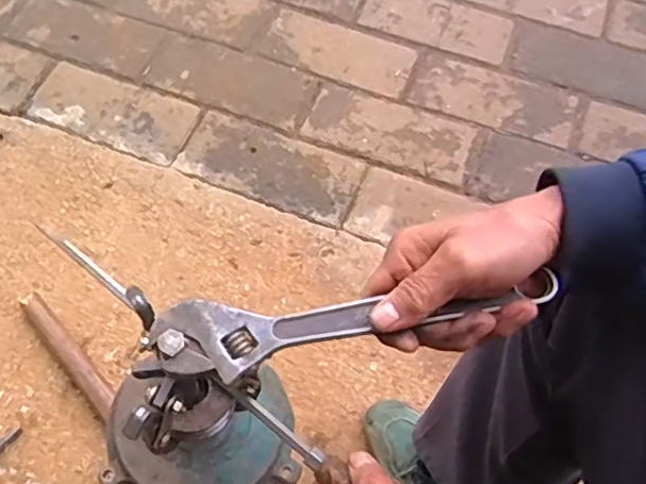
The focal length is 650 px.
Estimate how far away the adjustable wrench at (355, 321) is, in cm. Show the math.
Edges: (146, 336), (551, 299)
Physical span across the view ≈ 25.1 cm
Span in pixels = sqrt((551 - 146)^2 + (336 - 299)^2) = 407 px
Distance = focal length * physical span / span in pixels = 650 * 25.1 / 407 = 40.1 cm
